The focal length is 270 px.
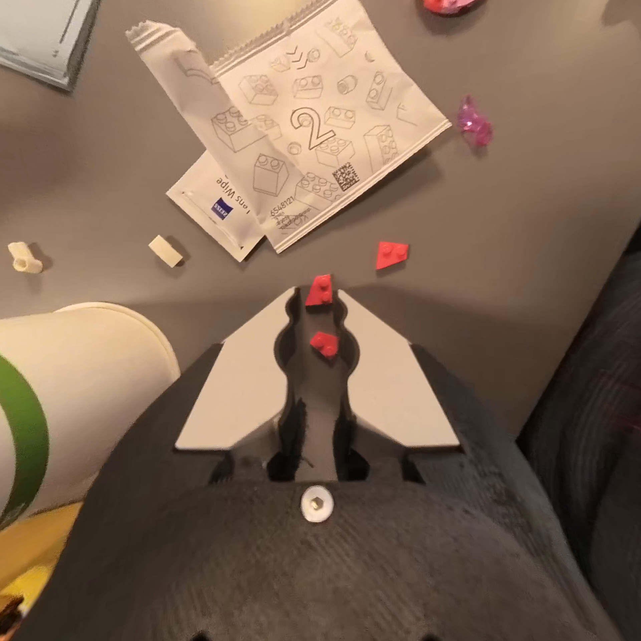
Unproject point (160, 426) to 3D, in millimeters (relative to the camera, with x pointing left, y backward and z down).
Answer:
(40, -68, 27)

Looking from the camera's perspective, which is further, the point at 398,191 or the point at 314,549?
the point at 398,191

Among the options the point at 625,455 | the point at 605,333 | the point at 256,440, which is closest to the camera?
the point at 256,440

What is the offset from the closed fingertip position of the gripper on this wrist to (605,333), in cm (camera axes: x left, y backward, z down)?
(-18.1, -1.9, 2.3)

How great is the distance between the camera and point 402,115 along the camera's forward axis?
0.464 feet

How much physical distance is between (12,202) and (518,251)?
283mm

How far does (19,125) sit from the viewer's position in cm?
14.4

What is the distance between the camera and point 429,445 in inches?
2.54

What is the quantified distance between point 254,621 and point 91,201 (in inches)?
7.56

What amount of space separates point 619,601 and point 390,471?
0.548 ft

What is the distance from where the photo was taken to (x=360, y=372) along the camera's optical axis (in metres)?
0.08

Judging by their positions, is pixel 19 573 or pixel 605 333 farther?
pixel 605 333

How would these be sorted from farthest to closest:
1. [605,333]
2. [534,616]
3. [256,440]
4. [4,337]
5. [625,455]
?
[605,333] > [625,455] > [4,337] > [256,440] > [534,616]

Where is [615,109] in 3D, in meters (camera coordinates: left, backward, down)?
(-0.168, -0.154, -0.120)

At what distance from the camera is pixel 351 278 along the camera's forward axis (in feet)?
0.51

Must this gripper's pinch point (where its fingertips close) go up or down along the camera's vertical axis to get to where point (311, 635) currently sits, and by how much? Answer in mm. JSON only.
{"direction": "down", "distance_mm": 58}

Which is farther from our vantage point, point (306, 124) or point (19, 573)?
point (306, 124)

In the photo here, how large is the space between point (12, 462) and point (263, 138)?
0.15m

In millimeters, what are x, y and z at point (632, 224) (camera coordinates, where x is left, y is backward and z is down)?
(-182, -157, -56)

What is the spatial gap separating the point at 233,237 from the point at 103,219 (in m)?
0.07

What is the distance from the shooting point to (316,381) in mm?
156

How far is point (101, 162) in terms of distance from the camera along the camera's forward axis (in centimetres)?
14.6

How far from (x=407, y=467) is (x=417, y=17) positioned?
0.22 metres

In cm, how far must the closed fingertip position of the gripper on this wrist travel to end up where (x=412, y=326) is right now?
5.6

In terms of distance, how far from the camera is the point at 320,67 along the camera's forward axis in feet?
0.47

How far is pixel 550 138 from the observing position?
15.4 centimetres

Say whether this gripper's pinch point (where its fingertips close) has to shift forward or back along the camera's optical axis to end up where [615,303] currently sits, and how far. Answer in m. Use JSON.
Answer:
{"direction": "forward", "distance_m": 0.024}
